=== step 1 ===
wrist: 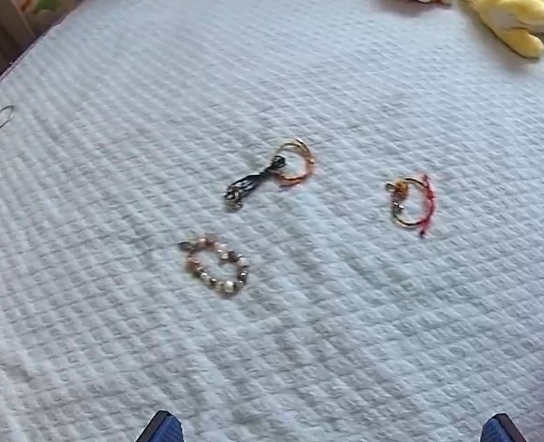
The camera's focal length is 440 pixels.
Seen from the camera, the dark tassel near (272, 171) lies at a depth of 0.52 m.
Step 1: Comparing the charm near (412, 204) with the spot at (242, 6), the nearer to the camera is the charm near (412, 204).
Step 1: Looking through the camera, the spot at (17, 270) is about 0.48 m away.
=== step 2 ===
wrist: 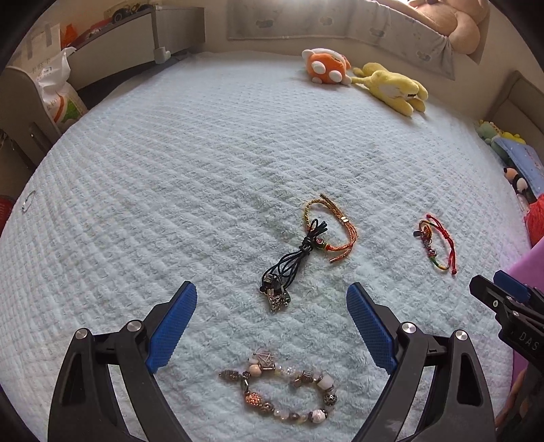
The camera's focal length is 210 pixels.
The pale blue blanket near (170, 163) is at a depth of 0.23 m.
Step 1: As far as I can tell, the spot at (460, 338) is 0.39 m from the camera.
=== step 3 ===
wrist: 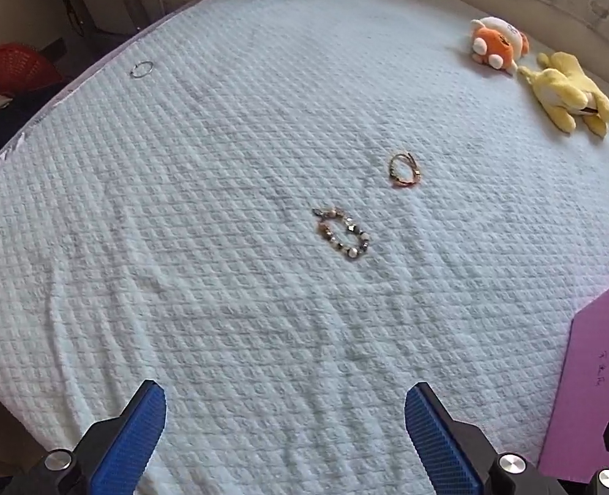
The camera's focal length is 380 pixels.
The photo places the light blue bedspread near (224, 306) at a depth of 0.42 m.
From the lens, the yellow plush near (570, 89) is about 0.62 m away.
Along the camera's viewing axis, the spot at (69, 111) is 0.57 m out.
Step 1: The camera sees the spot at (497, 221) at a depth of 0.46 m.
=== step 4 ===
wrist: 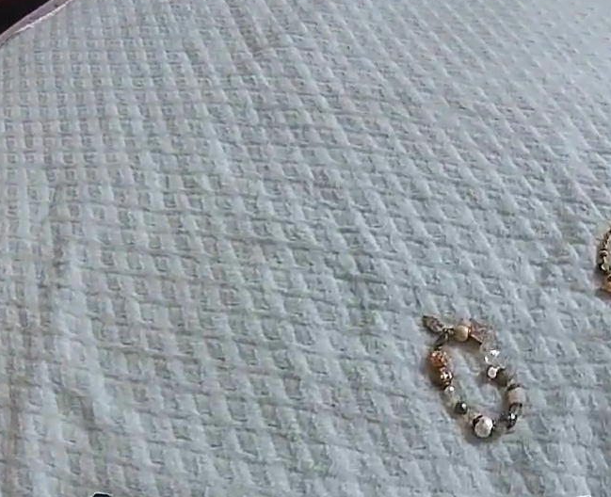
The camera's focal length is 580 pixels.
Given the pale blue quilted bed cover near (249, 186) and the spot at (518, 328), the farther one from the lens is the pale blue quilted bed cover near (249, 186).
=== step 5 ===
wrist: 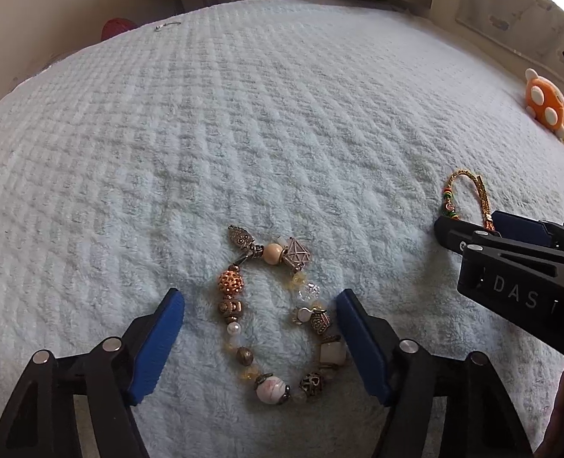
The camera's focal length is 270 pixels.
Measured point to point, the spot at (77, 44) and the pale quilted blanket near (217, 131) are 1.21 m apart.
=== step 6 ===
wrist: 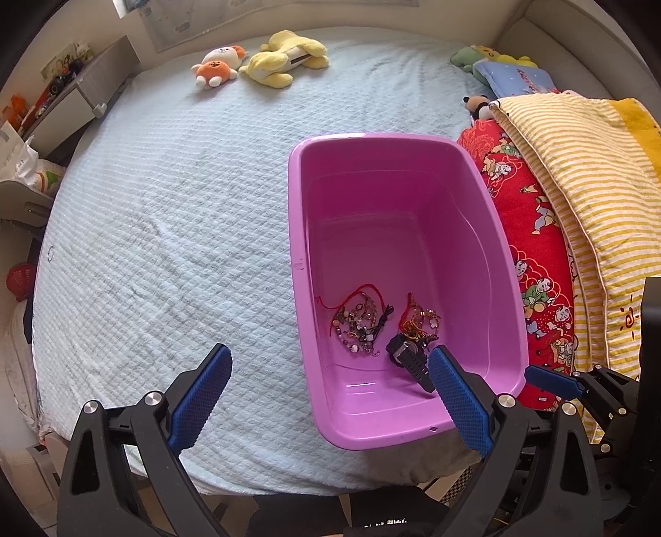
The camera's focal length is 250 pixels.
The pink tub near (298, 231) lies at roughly 0.25 m from the camera.
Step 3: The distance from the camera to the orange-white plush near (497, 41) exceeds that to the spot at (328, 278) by 0.24 m.
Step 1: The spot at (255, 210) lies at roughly 0.49 m from the camera.
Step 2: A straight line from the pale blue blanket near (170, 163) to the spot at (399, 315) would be 0.30 m long.
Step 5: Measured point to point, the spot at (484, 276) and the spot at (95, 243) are 0.18 m apart.
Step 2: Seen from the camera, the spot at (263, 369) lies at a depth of 0.12 m.
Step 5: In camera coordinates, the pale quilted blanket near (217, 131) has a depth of 0.17 m.
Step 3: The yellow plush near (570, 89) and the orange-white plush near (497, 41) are 0.20 m apart.
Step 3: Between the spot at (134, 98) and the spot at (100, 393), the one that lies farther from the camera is the spot at (134, 98).
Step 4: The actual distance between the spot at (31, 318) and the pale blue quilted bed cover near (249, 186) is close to 0.19 m.
